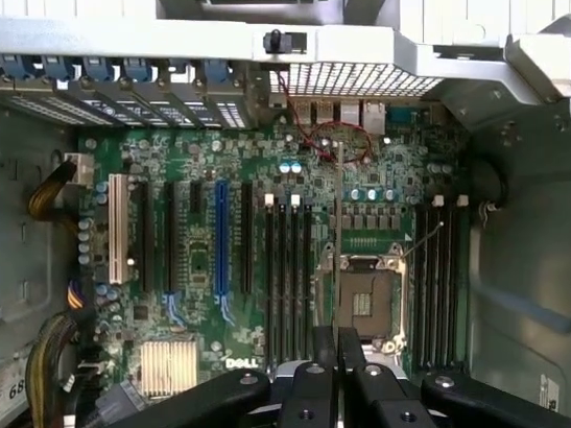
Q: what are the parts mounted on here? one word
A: Motherboard
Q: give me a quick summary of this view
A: Black gripper fingers reach in from the bottom over a green Dell motherboard inside an open metal computer case, with slots, cables and an open socket visible.
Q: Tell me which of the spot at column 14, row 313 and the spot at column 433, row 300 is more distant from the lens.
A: The spot at column 433, row 300
